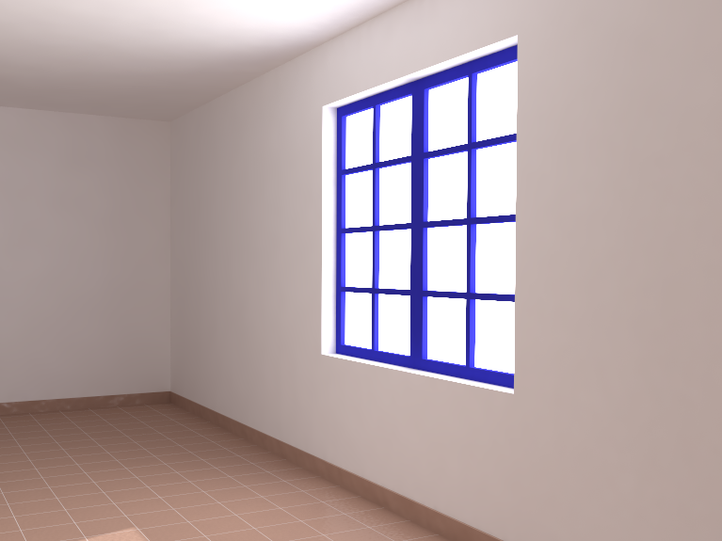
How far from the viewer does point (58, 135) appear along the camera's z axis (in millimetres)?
6976

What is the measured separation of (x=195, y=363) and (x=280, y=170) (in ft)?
7.26

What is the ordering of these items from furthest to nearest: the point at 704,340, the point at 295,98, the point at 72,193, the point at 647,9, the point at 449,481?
the point at 72,193
the point at 295,98
the point at 449,481
the point at 647,9
the point at 704,340

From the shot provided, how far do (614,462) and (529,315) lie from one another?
26.0 inches

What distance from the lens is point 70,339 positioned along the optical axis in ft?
23.0

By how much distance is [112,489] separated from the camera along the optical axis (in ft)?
14.8

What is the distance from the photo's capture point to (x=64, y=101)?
6527 millimetres

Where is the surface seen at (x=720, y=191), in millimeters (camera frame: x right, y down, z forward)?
(1081, -237, 2519)

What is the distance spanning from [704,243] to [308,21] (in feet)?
8.40

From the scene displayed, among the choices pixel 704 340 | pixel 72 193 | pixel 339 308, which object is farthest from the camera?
pixel 72 193

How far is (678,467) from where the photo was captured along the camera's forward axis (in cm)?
264

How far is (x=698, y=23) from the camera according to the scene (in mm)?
2593

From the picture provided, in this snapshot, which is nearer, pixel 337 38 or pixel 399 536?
pixel 399 536

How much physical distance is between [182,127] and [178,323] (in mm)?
1680

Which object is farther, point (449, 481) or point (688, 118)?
point (449, 481)

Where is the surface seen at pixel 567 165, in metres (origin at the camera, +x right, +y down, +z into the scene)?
(0.76, -0.39, 3.09)

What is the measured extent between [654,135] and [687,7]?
1.32 feet

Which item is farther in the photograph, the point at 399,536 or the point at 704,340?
the point at 399,536

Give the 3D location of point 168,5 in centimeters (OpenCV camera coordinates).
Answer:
(-95, -130, 413)

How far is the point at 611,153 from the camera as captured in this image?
2902 millimetres

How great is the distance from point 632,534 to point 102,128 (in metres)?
5.75

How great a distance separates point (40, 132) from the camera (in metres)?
6.91

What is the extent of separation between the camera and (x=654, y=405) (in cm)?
273
